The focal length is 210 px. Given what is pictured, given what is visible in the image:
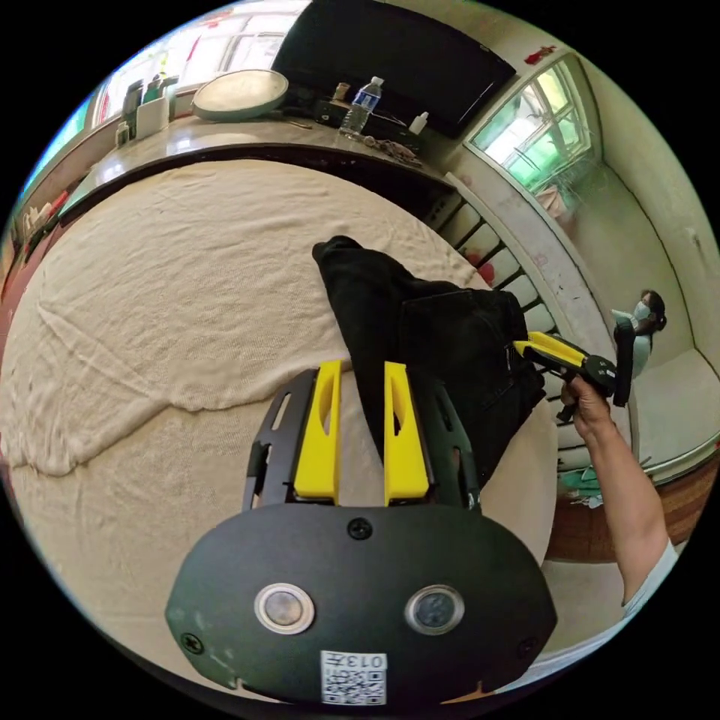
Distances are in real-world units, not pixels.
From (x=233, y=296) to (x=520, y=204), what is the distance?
3.940 feet

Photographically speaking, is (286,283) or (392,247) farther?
(392,247)

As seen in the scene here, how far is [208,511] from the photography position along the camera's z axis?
140 mm

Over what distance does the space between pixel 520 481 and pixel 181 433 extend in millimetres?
565

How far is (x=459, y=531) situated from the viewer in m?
0.044

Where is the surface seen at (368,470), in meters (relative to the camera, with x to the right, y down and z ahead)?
(0.007, 0.116, 0.220)

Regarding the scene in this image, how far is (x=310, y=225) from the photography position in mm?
299

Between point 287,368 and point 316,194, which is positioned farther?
point 316,194

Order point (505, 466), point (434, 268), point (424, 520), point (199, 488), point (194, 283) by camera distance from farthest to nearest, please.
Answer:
1. point (434, 268)
2. point (505, 466)
3. point (194, 283)
4. point (199, 488)
5. point (424, 520)

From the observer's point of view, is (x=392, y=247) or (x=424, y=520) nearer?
(x=424, y=520)

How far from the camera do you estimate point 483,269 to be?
897 millimetres

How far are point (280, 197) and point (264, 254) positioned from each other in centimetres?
16.2

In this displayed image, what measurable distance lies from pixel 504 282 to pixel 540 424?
0.728 metres

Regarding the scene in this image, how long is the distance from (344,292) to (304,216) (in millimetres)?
196

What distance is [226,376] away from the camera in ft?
0.617

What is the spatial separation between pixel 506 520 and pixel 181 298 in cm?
62.4

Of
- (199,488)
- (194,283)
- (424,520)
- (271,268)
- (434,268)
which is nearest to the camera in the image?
(424,520)

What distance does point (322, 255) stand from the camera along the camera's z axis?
25.0 cm

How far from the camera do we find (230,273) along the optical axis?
219mm

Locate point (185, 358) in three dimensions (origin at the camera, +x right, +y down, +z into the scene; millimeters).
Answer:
(-183, -9, 173)

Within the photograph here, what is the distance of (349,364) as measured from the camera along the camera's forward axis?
24.8 cm

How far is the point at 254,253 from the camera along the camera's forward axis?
0.790ft

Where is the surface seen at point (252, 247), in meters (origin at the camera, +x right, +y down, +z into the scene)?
(-0.153, -0.166, 0.243)
